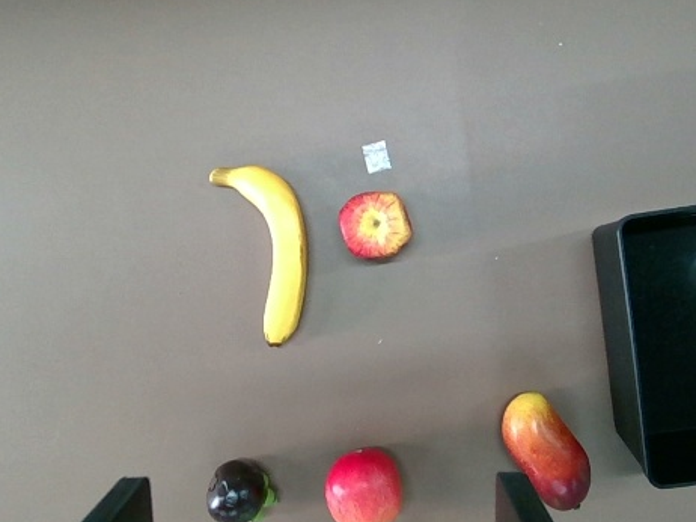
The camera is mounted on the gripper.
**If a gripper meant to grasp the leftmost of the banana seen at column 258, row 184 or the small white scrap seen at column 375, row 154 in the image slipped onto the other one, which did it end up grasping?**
the small white scrap

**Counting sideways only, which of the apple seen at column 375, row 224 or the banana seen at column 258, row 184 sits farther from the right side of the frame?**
the banana

